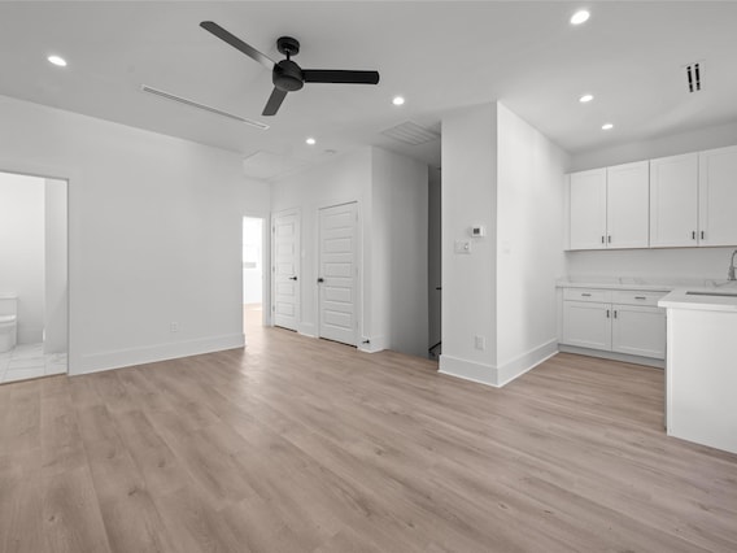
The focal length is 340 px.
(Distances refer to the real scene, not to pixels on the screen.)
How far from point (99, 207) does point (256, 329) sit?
11.2ft

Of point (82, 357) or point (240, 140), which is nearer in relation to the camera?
point (82, 357)

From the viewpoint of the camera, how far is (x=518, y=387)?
340 cm

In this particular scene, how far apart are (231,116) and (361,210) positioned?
2053 mm

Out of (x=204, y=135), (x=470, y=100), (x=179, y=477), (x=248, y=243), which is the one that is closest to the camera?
(x=179, y=477)

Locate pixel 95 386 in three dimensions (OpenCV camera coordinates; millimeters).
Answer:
(-2751, 1103, 3336)

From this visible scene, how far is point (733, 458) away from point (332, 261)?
4561 mm

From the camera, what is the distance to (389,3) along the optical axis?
2.11 meters

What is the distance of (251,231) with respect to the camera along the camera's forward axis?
10744mm

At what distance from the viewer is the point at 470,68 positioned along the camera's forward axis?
283 cm

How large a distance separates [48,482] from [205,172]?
12.7ft

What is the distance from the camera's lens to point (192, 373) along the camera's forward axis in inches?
148

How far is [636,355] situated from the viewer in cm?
420

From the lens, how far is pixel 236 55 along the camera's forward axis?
8.57ft

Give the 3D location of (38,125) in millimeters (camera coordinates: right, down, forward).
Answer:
(-3458, -1582, 3459)

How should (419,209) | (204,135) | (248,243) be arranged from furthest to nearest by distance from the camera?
(248,243), (419,209), (204,135)

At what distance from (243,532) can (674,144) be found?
5942 millimetres

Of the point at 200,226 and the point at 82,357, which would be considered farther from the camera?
the point at 200,226

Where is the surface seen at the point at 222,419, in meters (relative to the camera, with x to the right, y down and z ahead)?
(-1.15, 1.12, 2.61)

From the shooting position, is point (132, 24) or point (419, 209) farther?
point (419, 209)

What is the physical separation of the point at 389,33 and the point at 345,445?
2884 millimetres

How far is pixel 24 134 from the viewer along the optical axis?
3.39 m

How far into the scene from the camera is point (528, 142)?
3.96 metres
